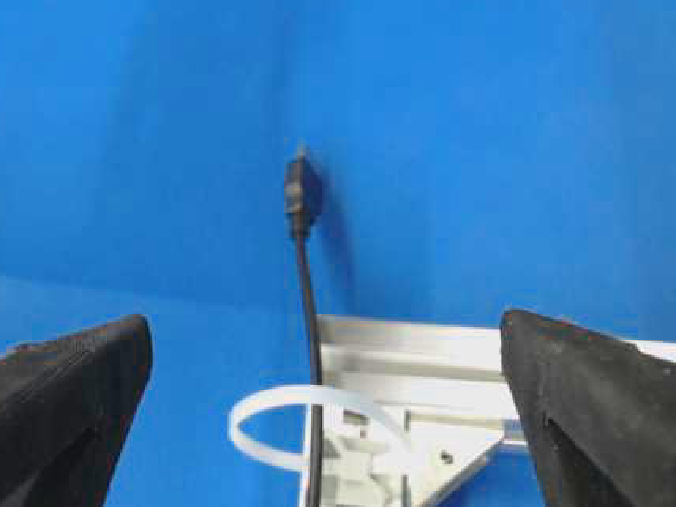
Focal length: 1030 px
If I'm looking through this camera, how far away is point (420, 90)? 38.5cm
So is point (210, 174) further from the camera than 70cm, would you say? nope
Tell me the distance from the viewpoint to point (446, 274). 34.4cm
